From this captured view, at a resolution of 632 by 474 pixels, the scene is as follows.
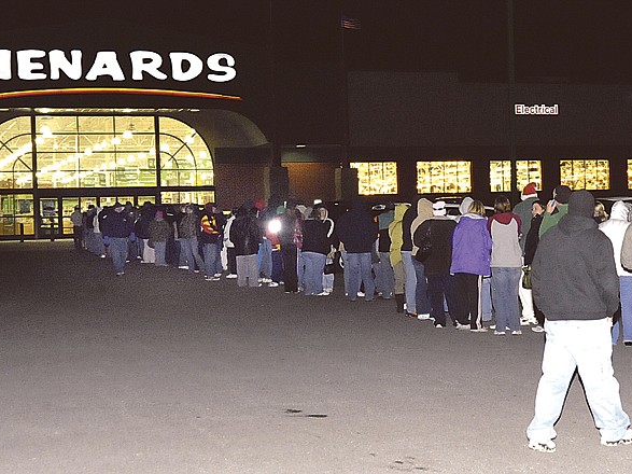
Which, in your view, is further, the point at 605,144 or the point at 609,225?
the point at 605,144

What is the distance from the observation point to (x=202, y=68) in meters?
46.0

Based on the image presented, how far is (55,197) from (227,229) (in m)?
29.6

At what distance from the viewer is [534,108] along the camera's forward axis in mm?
51068

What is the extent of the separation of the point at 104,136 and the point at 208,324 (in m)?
38.5

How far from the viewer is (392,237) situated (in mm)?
17024

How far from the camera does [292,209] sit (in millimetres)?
21326

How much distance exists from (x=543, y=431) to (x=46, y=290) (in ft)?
54.2

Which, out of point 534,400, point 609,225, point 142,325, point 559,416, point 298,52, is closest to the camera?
point 559,416

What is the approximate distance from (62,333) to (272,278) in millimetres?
8467

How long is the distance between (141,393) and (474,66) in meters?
50.2

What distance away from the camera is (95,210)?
36.4 metres

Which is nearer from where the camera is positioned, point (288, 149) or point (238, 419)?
point (238, 419)

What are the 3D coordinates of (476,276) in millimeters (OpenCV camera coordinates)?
(2157, 528, 14491)

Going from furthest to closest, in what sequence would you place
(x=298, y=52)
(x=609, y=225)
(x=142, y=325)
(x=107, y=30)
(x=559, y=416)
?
(x=298, y=52) → (x=107, y=30) → (x=142, y=325) → (x=609, y=225) → (x=559, y=416)

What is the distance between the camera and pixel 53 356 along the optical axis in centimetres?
1260

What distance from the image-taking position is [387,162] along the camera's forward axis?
50.1 m

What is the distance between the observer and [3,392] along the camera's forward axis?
1015 centimetres

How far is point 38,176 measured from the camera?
51.8 meters

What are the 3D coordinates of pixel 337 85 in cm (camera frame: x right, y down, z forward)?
(97, -682, 4854)

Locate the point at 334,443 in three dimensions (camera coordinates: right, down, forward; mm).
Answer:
(133, 1496, 7814)

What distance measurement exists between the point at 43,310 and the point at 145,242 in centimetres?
1362

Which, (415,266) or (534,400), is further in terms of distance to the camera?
(415,266)
